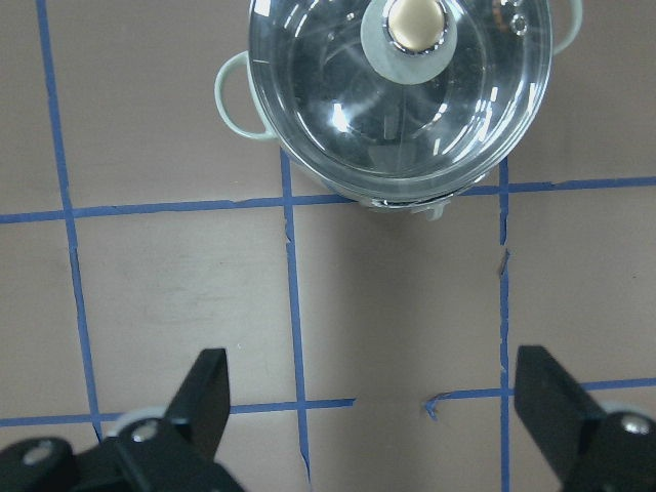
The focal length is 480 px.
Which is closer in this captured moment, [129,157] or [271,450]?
[129,157]

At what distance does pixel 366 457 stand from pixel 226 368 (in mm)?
486

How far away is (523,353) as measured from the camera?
5.47 inches

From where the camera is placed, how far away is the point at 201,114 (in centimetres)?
51.7

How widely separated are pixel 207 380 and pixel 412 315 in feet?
1.466

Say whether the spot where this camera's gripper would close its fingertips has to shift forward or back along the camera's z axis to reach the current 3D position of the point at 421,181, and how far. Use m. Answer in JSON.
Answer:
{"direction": "forward", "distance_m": 0.239}

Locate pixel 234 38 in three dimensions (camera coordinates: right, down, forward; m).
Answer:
(-0.108, -0.218, 0.507)

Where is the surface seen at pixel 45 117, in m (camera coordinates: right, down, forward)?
(-0.312, -0.136, 0.513)

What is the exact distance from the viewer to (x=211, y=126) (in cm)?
51.9

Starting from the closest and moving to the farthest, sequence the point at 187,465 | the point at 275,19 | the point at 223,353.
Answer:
the point at 187,465 → the point at 223,353 → the point at 275,19

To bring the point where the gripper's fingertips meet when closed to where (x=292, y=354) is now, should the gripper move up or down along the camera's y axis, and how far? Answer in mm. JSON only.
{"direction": "down", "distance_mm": 88}

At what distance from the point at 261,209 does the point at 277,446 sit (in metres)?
0.281

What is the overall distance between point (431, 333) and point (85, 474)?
19.26 inches

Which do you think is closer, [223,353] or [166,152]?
[223,353]

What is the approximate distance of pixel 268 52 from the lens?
1.210 feet

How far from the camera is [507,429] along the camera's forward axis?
22.49 inches

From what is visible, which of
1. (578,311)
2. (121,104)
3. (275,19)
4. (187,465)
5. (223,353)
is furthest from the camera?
(578,311)

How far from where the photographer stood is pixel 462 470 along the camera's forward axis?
0.577 m

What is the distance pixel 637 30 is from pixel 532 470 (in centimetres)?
51.8

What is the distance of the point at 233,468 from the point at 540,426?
52.5 centimetres

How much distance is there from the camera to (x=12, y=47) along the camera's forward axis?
503 millimetres

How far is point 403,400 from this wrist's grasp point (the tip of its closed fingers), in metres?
0.435

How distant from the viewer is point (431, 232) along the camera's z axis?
0.539 metres

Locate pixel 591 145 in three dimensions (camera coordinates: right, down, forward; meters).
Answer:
(0.283, -0.110, 0.531)

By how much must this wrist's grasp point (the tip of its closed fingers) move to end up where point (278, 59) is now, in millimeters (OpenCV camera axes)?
(-57, -183, 216)

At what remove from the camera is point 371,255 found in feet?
1.775

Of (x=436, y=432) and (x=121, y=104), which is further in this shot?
(x=436, y=432)
